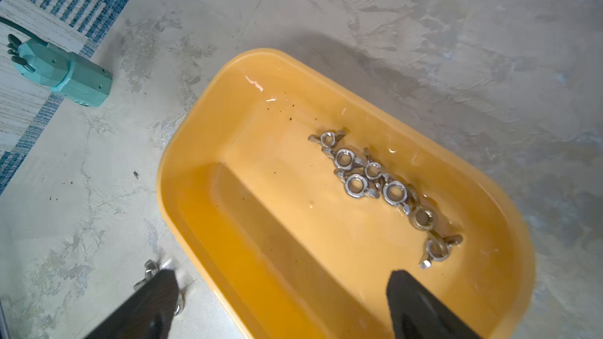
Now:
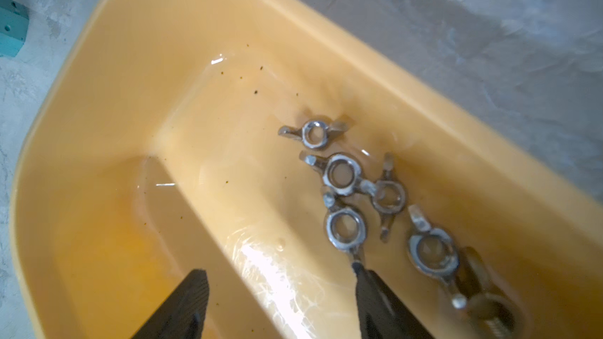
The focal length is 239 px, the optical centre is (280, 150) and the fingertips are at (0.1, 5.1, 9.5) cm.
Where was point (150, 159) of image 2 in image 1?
[219, 165]
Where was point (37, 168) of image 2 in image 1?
[171, 166]
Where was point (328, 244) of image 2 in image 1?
[346, 197]
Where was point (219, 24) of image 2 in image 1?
[270, 82]
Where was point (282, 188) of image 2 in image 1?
[309, 171]
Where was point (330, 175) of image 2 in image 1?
[338, 160]
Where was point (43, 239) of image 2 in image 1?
[174, 206]
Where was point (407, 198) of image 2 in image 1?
[381, 168]
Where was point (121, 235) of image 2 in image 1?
[206, 211]
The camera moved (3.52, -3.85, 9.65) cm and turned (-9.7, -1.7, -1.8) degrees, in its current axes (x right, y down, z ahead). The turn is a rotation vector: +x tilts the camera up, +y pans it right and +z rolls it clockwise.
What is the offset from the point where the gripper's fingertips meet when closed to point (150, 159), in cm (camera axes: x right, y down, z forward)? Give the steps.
In image 1: (219, 165)
Lens distortion: small
Without the rotation = (219, 165) rotated by (9.7, 1.7, 1.8) degrees = (226, 123)
Parallax in x = 226 - 150 = 76 px
Pixels from centre = 226 - 280 = -54 px
Depth = (focal length * move right - pixels from centre * move ahead) / parallax = (239 * 3.52 - (-54) * 9.65) / 76 = (841.28 - (-521.1)) / 76 = 1362.38 / 76 = 17.9 cm
Right of the camera = (x - centre x) * depth / focal length = (150 - 280) * 17.9 / 239 = -9.7 cm
Down from the camera = (y - centre y) * depth / focal length = (159 - 150) * 17.9 / 239 = 0.7 cm
Offset = (right, down, depth) - fingertips = (-9.7, 0.7, 17.9) - (0.1, 5.1, 9.5) = (-9.8, -4.4, 8.4) cm
Between the fingers? no
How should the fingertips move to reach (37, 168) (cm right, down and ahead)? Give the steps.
In image 1: (171, 166)
Lens distortion: small
Without the rotation = (171, 166) rotated by (9.7, 1.7, 1.8) degrees = (179, 122)
Parallax in x = 179 - 37 = 142 px
Pixels from centre = 179 - 280 = -101 px
Depth = (focal length * move right - pixels from centre * move ahead) / parallax = (239 * 3.52 - (-101) * 9.65) / 142 = (841.28 - (-974.65)) / 142 = 1815.93 / 142 = 12.8 cm
Right of the camera = (x - centre x) * depth / focal length = (37 - 280) * 12.8 / 239 = -13.0 cm
Down from the camera = (y - centre y) * depth / focal length = (168 - 150) * 12.8 / 239 = 1.0 cm
Offset = (right, down, depth) - fingertips = (-13.0, 1.0, 12.8) - (0.1, 5.1, 9.5) = (-13.1, -4.1, 3.3) cm
Between the fingers? no
